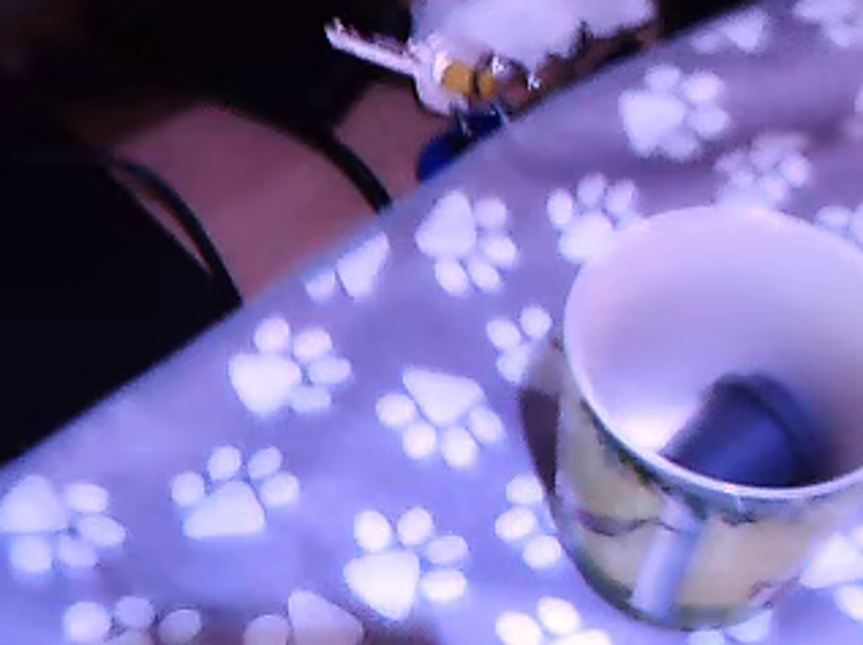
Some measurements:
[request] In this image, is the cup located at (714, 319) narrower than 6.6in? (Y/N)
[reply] Y.
